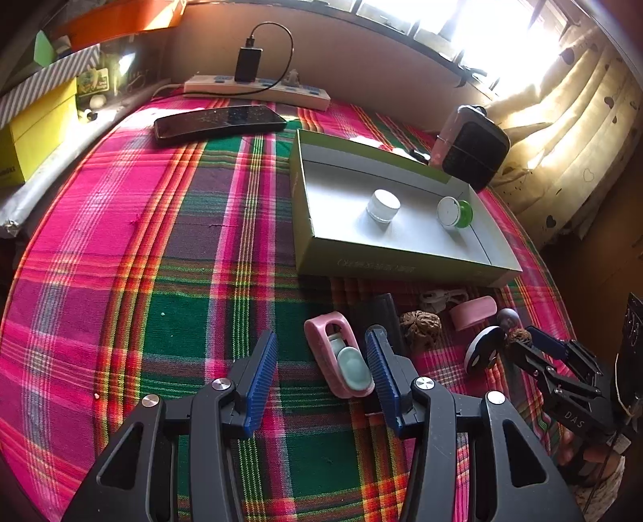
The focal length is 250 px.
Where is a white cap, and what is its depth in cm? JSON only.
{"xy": [382, 207], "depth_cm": 20.6}
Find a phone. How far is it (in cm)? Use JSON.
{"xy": [197, 125], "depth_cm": 21.4}
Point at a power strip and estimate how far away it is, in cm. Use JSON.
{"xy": [306, 96], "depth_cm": 34.1}
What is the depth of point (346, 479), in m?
0.10
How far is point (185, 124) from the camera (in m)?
0.21
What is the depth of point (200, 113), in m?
0.24
